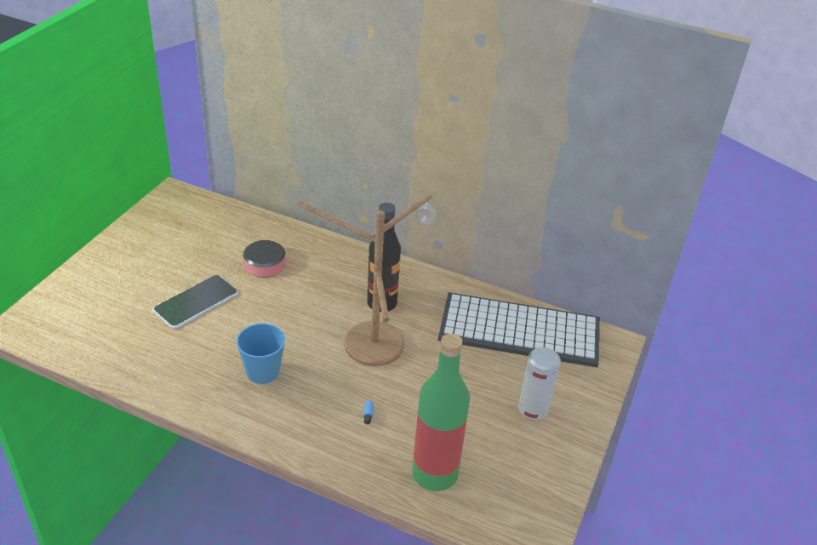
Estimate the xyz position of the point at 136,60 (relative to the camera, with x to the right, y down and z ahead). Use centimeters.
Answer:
(-55.0, -42.8, 180.0)

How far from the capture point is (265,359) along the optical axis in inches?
59.83

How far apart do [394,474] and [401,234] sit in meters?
0.76

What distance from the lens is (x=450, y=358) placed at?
49.57 inches

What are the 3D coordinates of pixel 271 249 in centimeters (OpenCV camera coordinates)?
(-27.7, -4.7, 180.5)

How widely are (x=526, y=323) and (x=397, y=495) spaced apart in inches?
18.28

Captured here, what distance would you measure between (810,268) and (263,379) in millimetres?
2406

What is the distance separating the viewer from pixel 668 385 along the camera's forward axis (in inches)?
108.34

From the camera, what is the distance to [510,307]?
173.8cm

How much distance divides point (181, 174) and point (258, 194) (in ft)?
4.49

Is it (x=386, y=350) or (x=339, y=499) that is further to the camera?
(x=386, y=350)

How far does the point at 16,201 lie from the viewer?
5.285 ft

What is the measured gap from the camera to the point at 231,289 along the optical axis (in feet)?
5.73

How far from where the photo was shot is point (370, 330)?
167.2 cm

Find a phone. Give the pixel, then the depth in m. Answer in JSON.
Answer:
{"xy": [195, 301], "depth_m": 1.712}

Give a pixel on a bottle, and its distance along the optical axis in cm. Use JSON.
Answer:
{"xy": [442, 421], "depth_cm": 131.1}

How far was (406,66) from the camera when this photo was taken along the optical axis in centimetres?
180.5

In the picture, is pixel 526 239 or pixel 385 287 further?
pixel 526 239

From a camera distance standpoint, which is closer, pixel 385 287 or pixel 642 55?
pixel 642 55
